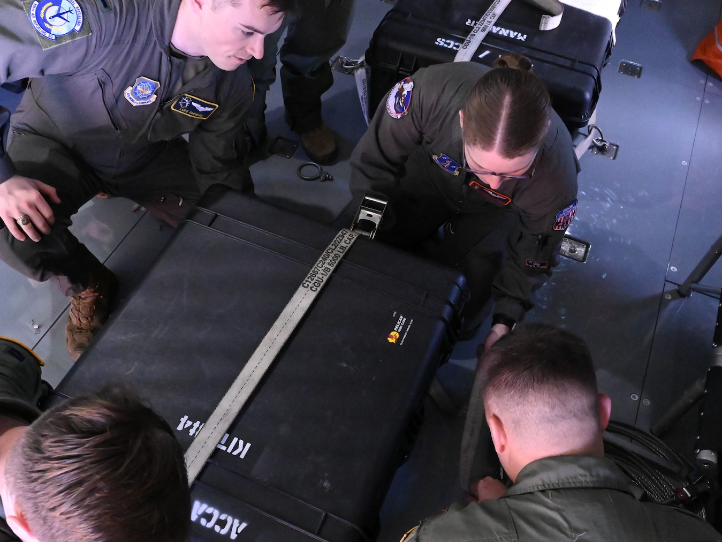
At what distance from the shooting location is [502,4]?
2.25 m

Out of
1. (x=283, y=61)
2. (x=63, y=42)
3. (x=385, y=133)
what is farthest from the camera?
(x=283, y=61)

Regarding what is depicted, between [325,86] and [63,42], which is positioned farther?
[325,86]

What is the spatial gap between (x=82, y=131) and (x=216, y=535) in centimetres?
128

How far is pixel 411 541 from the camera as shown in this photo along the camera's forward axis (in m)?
1.18

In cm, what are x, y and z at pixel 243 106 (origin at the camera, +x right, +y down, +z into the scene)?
(-37, -52, 194)

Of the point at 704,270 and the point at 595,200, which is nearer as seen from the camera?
the point at 704,270

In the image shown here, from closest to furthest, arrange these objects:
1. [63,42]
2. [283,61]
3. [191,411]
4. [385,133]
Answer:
[191,411], [63,42], [385,133], [283,61]

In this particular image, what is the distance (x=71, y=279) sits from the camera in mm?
1863

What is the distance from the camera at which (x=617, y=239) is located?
8.06 ft

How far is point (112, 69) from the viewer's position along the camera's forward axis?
173 cm

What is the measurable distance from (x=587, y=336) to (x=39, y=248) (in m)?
1.83

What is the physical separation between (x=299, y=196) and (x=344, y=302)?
115 centimetres

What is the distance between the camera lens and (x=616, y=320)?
2233 millimetres

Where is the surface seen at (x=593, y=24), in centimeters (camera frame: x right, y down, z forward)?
(84, -88, 222)

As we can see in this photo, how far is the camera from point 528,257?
180cm

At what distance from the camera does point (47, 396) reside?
1436 mm

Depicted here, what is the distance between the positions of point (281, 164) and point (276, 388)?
147 cm

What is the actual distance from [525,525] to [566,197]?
38.1 inches

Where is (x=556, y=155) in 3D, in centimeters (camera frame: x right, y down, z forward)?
(54, -32, 169)

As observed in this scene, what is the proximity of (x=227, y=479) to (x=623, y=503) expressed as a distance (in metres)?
0.74

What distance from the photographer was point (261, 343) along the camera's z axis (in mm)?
1320
